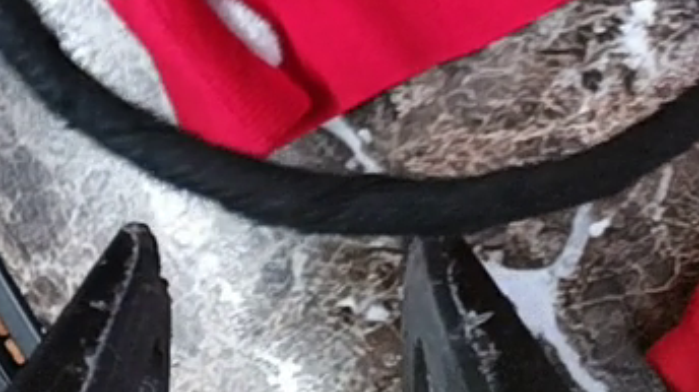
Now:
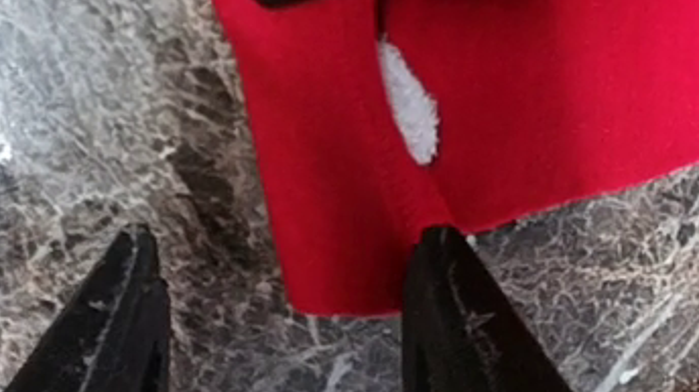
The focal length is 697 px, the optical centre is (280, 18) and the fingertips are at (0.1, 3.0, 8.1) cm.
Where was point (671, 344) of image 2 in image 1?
[637, 188]
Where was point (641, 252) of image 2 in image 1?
[545, 108]
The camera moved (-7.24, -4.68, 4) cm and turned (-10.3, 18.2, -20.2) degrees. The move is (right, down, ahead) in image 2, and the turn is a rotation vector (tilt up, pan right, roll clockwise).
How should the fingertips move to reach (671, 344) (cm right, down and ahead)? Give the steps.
In image 1: (637, 188)
Lens distortion: too large to triangulate
Depth by eye ≈ 13.6 cm
Right of the camera ≈ 9.3 cm
Down from the camera ≈ 7.8 cm
From the fingertips = (right, down, depth) − fingertips = (9.3, 7.8, 13.6) − (0.1, 3.0, 8.1) = (9.2, 4.8, 5.5) cm
Would the fingertips close on that exact spot? no
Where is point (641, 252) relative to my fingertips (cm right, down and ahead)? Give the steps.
In image 1: (545, 108)
Lens distortion: too large to triangulate
Depth by eye ≈ 13.1 cm
Right of the camera ≈ 7.8 cm
Down from the camera ≈ 5.1 cm
From the fingertips = (right, down, depth) − fingertips = (7.8, 5.1, 13.1) − (0.1, 3.0, 8.1) = (7.7, 2.1, 5.0) cm
Would the fingertips close on that exact spot? no
